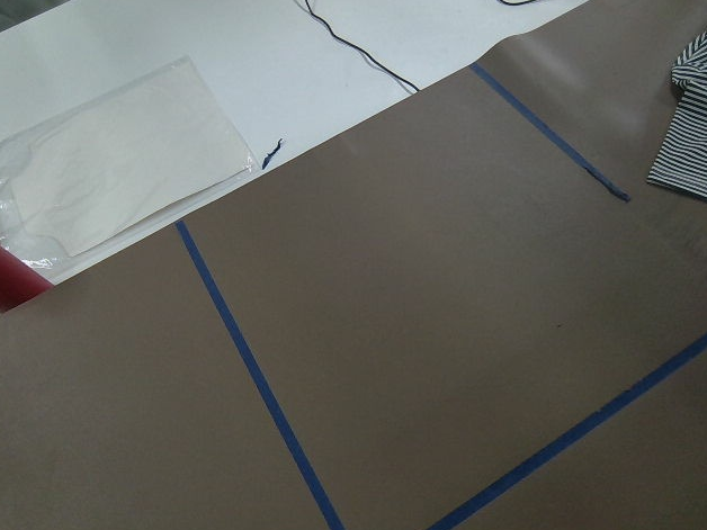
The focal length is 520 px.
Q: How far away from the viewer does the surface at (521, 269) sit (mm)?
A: 511mm
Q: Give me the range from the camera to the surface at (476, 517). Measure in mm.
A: 412mm
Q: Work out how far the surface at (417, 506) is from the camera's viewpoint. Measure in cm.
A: 42.1cm
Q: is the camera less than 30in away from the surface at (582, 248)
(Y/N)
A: Y
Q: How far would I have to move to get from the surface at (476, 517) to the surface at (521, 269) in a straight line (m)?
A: 0.229m
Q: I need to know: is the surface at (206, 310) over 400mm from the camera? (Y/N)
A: Y
